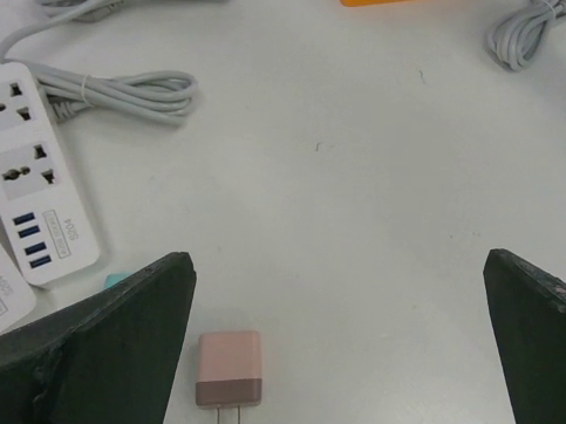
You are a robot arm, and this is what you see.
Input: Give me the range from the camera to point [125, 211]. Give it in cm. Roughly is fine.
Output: Roughly 41 centimetres.
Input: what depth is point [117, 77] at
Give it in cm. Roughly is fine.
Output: Roughly 44 centimetres.
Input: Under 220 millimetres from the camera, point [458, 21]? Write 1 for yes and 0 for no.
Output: 0
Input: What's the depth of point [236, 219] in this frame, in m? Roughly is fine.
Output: Roughly 0.41 metres.
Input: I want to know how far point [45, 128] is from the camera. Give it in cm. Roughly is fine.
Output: Roughly 37 centimetres.
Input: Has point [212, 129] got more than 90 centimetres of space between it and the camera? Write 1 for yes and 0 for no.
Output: 0
